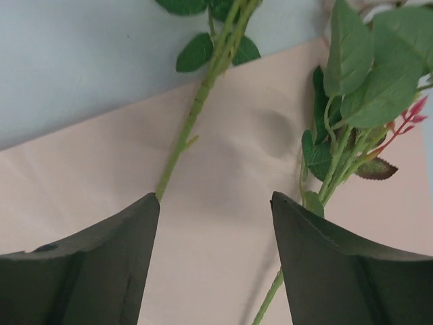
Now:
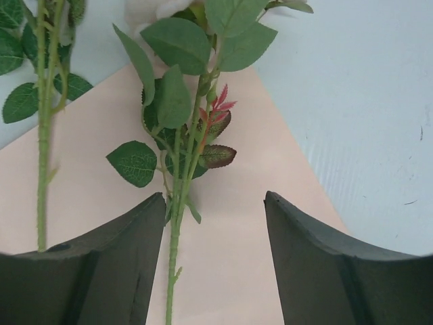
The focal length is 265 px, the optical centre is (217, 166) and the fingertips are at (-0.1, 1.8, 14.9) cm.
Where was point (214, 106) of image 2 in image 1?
[406, 117]
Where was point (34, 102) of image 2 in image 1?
[203, 56]
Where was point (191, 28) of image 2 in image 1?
out of view
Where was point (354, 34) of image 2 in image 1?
out of view
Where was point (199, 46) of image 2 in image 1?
[430, 46]
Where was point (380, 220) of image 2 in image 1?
out of view
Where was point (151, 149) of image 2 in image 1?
[312, 143]
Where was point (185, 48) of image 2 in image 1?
[413, 45]
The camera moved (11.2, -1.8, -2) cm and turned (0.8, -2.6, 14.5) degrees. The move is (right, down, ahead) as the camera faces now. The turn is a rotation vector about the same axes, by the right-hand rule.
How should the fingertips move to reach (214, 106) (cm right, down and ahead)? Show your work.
Match in image 1: (406, 117)
Lens distortion: small
Corrected for the turn = (406, 117) rotated by (-0.8, 2.6, -14.5) degrees = (405, 71)
Parallax in x = 405 - 214 = 191 px
Pixels from centre = 405 - 217 = 188 px
Depth = (focal length * move right - pixels from centre * move ahead) / parallax = (265 * 11.2 - 188 * (-2)) / 191 = (2968 - (-376)) / 191 = 3344 / 191 = 17.5 cm
Right of the camera = (x - centre x) * depth / focal length = (214 - 217) * 17.5 / 265 = -0.2 cm
Down from the camera = (y - centre y) * depth / focal length = (106 - 166) * 17.5 / 265 = -4.0 cm
Offset = (right, down, depth) - fingertips = (-0.2, -4.0, 17.5) - (-0.1, 1.8, 14.9) = (-0.1, -5.8, 2.6) cm
Between the fingers? no
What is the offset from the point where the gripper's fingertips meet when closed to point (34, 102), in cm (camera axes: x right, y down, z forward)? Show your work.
Match in image 1: (203, 56)
Lens distortion: small
Corrected for the turn = (203, 56) rotated by (-0.8, 2.6, -14.5) degrees = (189, 66)
Parallax in x = 189 - 34 = 155 px
Pixels from centre = 189 - 217 = -28 px
Depth = (focal length * move right - pixels from centre * move ahead) / parallax = (265 * 11.2 - (-28) * (-2)) / 155 = (2968 - 56) / 155 = 2912 / 155 = 18.8 cm
Right of the camera: about -13.2 cm
Down from the camera: about -4.6 cm
Offset = (right, down, depth) - fingertips = (-13.2, -4.6, 18.8) - (-0.1, 1.8, 14.9) = (-13.1, -6.4, 3.9) cm
Between the fingers? no
